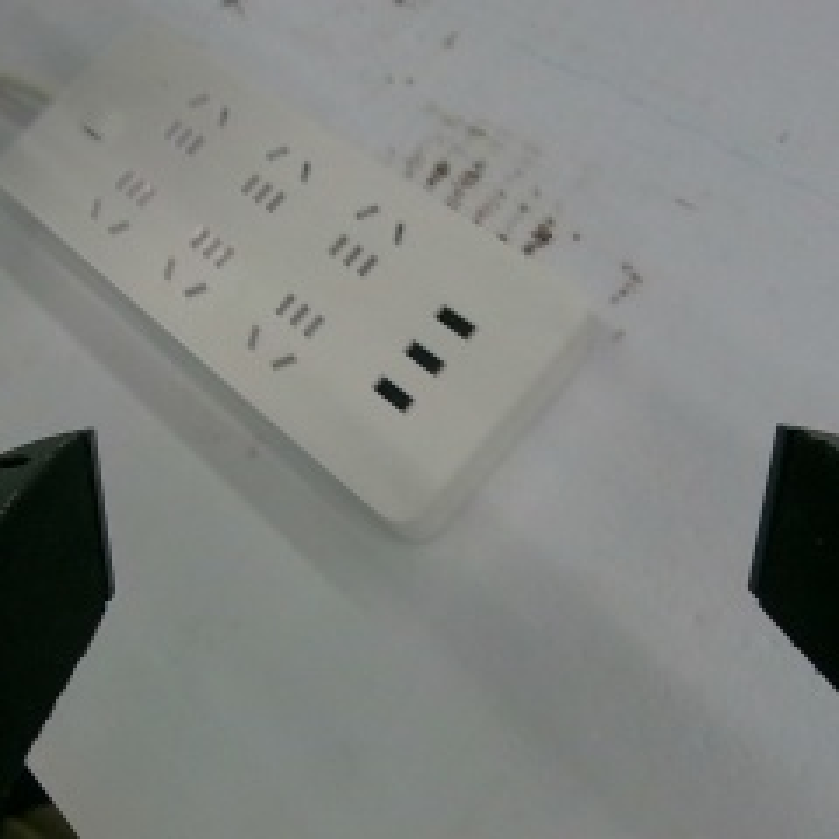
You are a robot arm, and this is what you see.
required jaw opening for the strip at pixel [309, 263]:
8.5 cm
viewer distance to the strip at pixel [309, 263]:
23.9 cm
